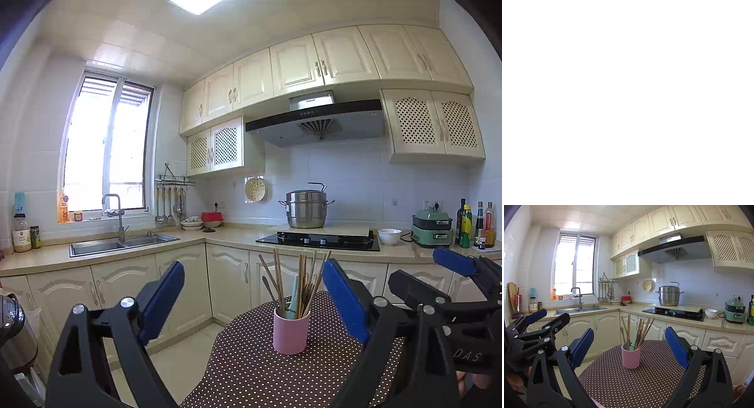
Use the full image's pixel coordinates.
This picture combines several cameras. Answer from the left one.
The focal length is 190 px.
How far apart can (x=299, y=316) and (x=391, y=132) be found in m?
1.155

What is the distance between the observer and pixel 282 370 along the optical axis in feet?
0.905

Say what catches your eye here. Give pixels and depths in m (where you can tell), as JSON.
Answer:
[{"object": "steel pot", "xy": [306, 209], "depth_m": 1.143}, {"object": "pink cup", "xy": [291, 331], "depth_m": 0.324}, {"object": "beige counter", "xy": [232, 237]}, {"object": "brown polka-dot cloth", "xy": [251, 374], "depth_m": 0.269}, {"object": "sink", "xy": [122, 243]}, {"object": "white bowl", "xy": [389, 236], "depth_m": 0.859}]

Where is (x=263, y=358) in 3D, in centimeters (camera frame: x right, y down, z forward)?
(2.2, 30.7, 31.5)

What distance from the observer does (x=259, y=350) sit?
0.337 meters

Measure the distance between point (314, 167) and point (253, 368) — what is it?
141.1 centimetres

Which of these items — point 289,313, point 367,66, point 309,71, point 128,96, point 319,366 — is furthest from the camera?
point 128,96

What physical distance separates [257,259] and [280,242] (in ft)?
0.554

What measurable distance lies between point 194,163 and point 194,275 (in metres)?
1.044

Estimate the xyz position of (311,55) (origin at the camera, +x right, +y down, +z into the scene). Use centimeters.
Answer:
(41.6, -110.6, 99.6)

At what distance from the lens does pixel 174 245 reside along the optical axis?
45.78 inches

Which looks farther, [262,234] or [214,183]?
[214,183]

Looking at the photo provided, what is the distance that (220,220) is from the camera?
1.842 metres

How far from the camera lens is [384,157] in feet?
3.735

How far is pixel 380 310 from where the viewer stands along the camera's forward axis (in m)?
0.072

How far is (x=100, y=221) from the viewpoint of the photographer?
44.45 inches

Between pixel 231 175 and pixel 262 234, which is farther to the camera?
pixel 231 175

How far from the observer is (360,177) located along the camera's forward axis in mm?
1253
